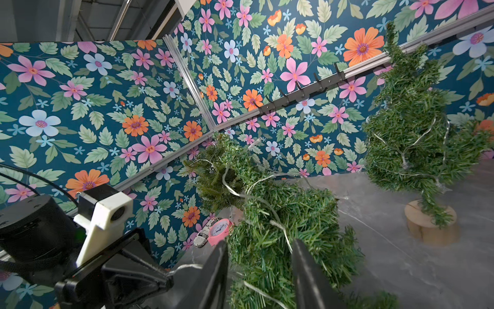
The forward offset of the tree seen at x=422, y=152 from the gripper's fingertips along the tool axis is 24.1 cm.
Lining my fingers up with the tree seen at x=422, y=152 takes a sideways move of 32.5 cm to the right.
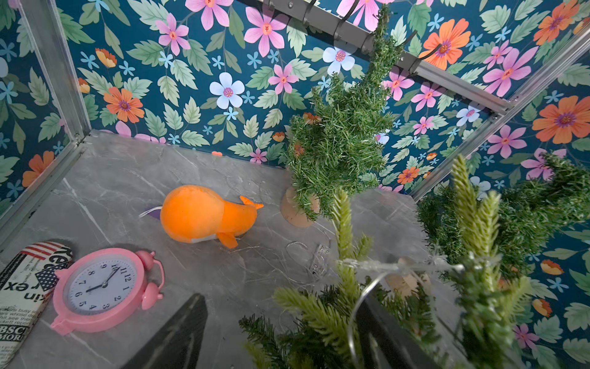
The forward offset of the orange plush whale seen at x=197, y=217 from the gripper's fingertips along the tool axis is 25.3 cm.
Lining my fingers up with the pink alarm clock seen at x=103, y=287 takes a sideways move of 27.4 cm to the left.
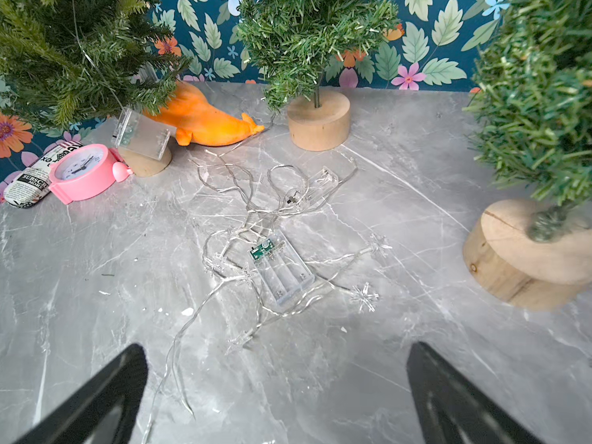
The forward offset of the lidless battery holder seen at x=285, y=273 from the gripper's fingertips along the tool axis is 19.4 cm.
Lining my fingers up with the lidless battery holder seen at x=285, y=273 takes a sideways move of 1.7 cm to the right.
